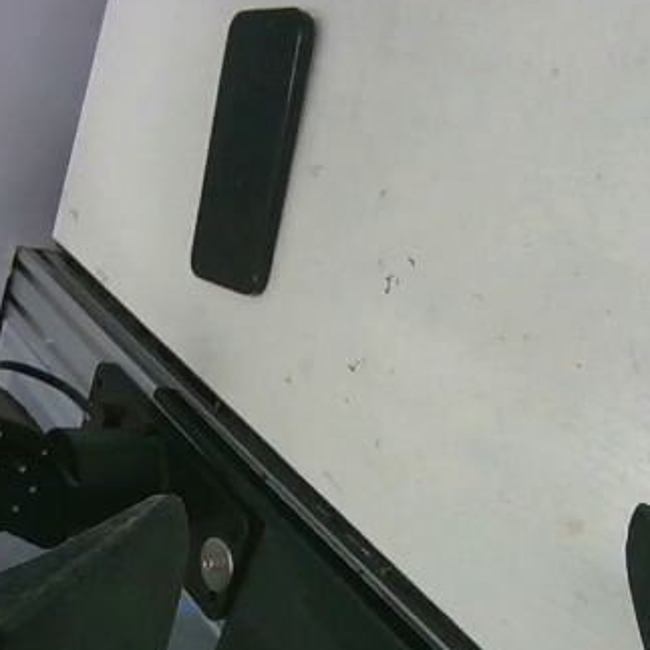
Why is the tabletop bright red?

The tabletop isn't red; it is white or off-white.

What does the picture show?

A dark, rounded rectangular object that looks like a phone lies on a scuffed white tabletop, with dark gripper fingers and some mounted black hardware at the edges.

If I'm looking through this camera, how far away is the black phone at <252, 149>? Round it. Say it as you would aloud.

Forty-two centimetres.

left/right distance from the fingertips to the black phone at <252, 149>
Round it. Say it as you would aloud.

Left nine centimetres.

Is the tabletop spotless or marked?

It is marked with small dark scuffs and specks.

